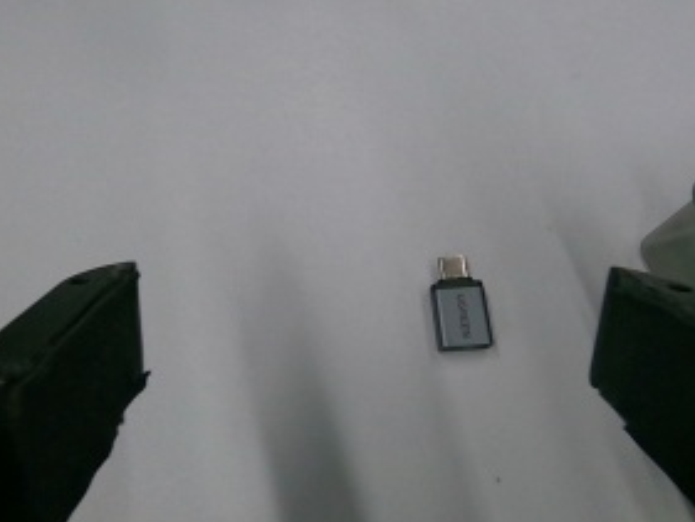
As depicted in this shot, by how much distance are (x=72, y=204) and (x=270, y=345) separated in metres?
0.079

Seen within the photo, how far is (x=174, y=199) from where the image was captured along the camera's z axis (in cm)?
16.7

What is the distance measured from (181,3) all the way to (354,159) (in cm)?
9.3

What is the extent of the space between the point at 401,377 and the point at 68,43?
0.166 metres

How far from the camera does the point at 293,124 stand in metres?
0.176

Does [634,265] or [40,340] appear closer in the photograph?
[40,340]

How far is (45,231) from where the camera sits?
163mm

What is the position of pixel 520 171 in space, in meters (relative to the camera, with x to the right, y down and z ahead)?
(0.054, -0.028, 0.171)

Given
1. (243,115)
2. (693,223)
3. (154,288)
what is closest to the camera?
(693,223)

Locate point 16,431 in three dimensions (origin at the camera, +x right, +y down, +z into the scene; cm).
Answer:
(-3.6, 1.9, 5.7)

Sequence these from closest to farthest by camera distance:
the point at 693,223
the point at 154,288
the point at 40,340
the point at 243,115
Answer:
the point at 40,340, the point at 693,223, the point at 154,288, the point at 243,115

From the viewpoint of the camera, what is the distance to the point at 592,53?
188mm

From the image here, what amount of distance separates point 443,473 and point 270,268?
73 mm

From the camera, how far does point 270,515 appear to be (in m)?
0.136

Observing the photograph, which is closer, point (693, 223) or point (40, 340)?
point (40, 340)

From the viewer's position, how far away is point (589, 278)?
160mm

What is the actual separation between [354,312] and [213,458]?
55 millimetres

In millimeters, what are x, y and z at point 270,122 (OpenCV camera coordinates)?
(-26, -46, 177)

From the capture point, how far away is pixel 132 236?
16.2 centimetres

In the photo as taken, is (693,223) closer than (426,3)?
Yes

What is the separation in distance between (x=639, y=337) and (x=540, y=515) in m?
0.074

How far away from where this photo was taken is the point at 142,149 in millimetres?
173

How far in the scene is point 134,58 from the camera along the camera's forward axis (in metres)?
0.186
